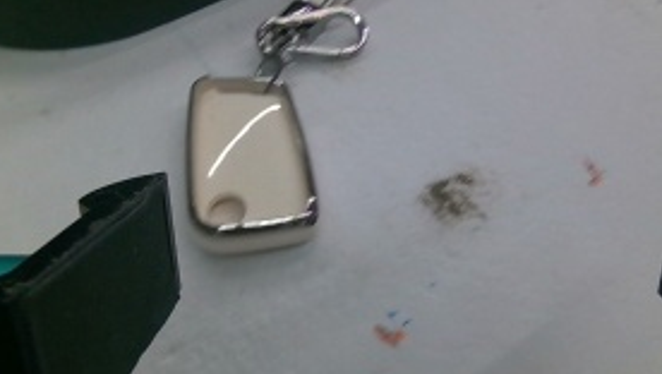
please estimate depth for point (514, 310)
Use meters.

0.163 meters.

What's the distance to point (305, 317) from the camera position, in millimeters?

162 millimeters.

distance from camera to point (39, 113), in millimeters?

204 millimeters.

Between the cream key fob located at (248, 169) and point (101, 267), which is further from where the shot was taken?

The cream key fob located at (248, 169).

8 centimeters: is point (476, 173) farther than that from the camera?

Yes.

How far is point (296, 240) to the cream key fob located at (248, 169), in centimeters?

2.9 centimeters.

